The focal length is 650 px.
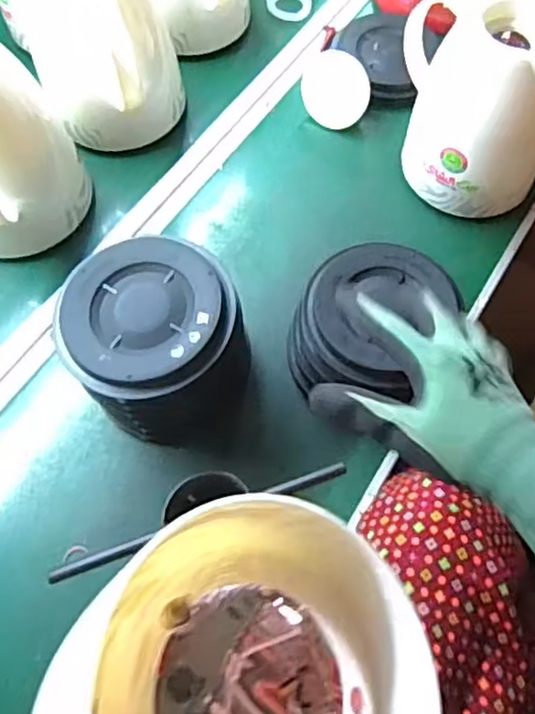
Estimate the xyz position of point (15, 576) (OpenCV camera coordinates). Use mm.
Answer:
(-217, 188, 607)

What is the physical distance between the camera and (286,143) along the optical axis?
781 mm

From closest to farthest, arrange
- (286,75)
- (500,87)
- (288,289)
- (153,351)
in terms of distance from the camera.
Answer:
(153,351) < (500,87) < (288,289) < (286,75)

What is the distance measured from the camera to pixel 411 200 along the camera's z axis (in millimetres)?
740

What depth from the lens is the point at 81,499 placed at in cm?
62.1

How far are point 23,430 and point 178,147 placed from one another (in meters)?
0.374

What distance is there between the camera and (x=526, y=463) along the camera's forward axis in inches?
14.03

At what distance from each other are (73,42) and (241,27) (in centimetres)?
21.8

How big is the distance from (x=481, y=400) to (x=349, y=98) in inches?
20.01

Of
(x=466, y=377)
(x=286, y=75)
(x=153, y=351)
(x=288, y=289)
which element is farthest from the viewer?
(x=286, y=75)

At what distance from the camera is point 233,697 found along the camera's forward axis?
307 millimetres

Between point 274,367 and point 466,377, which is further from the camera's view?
point 274,367

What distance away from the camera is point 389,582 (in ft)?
1.044

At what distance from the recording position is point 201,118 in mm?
804

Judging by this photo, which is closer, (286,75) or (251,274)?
(251,274)

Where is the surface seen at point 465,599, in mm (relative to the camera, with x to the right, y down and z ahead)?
(145, 175, 478)

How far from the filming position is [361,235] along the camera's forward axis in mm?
727

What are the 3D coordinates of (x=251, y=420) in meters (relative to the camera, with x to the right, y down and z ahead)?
(-0.014, 0.060, 0.641)

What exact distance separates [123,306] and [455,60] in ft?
1.331

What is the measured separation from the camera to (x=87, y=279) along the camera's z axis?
552 mm

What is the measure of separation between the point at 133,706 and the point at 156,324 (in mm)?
313

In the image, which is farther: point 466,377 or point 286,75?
point 286,75

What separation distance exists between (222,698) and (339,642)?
0.058 meters
